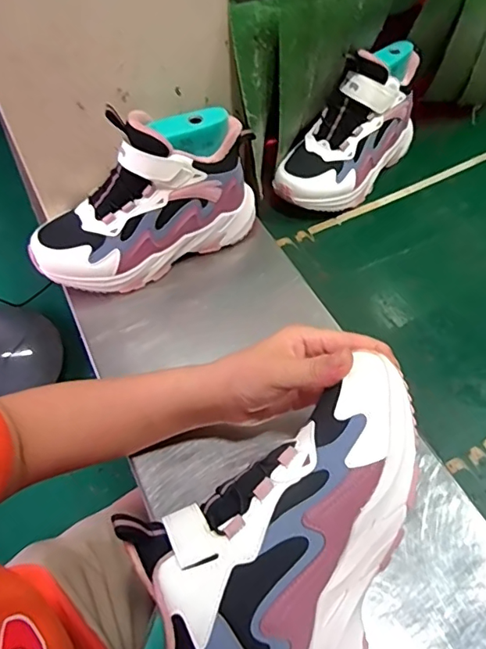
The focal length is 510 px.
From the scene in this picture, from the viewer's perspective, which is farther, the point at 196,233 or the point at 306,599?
the point at 196,233

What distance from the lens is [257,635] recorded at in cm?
27.3

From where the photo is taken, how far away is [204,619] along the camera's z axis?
0.889 ft

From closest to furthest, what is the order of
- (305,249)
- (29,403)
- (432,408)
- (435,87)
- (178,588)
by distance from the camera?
(178,588) < (29,403) < (432,408) < (305,249) < (435,87)

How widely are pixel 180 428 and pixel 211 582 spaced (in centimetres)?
14.7

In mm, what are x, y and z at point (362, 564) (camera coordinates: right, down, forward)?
(70, 140, 298)

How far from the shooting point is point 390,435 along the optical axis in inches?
12.33

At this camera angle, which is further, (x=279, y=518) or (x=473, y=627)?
(x=473, y=627)

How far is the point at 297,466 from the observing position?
0.307m

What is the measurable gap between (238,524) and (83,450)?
6.63 inches

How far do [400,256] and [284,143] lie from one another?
0.197 metres

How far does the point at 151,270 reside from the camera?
544 millimetres

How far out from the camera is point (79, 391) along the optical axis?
1.367 feet

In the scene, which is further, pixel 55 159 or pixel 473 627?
pixel 55 159

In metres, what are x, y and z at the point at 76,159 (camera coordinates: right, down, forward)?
(-0.166, -0.165, 0.511)

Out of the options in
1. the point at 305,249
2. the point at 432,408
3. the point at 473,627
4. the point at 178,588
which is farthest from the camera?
the point at 305,249

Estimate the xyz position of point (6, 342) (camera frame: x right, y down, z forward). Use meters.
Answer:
(-0.654, 0.049, 1.418)

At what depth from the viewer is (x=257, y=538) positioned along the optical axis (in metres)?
0.289

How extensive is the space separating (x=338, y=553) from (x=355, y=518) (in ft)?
0.073

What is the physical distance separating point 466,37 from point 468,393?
17.80 inches

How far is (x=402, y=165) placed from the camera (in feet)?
2.307

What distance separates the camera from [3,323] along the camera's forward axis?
145.9 cm

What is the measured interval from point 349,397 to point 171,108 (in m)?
0.359
